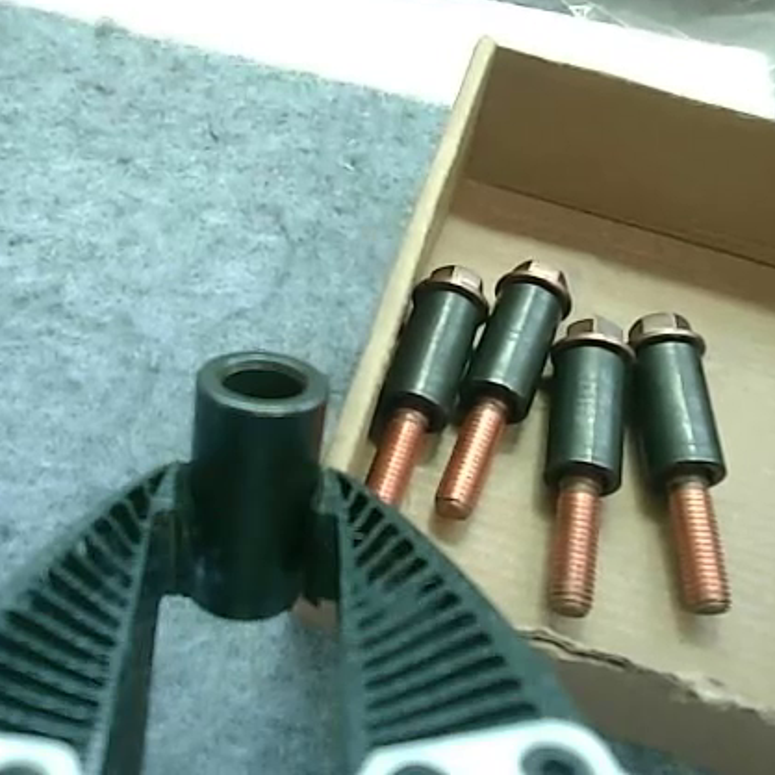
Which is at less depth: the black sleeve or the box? The black sleeve
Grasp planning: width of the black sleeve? 1.8 cm
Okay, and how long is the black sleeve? 3.9 cm
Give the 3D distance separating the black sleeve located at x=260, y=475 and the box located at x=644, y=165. 18.0 cm
